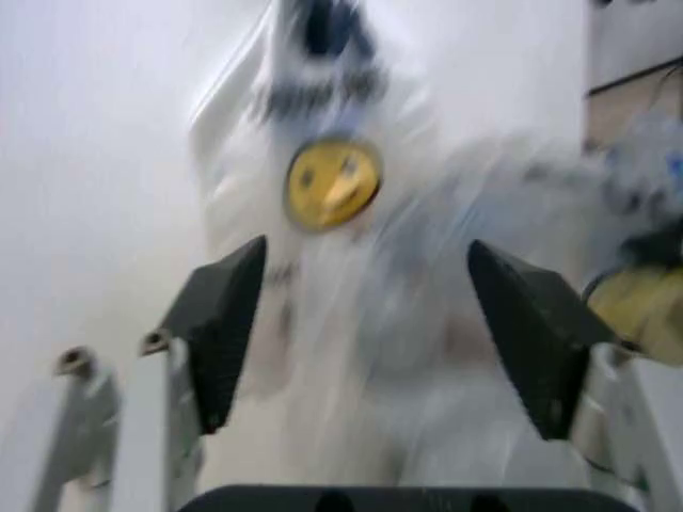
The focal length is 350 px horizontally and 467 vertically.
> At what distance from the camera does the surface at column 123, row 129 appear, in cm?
34.1 cm
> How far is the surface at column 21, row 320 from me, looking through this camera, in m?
0.333 m
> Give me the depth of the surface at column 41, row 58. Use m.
0.307 m
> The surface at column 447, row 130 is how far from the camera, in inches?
19.5 in
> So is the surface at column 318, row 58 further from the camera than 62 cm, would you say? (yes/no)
no
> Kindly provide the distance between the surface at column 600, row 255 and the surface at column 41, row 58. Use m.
0.477 m
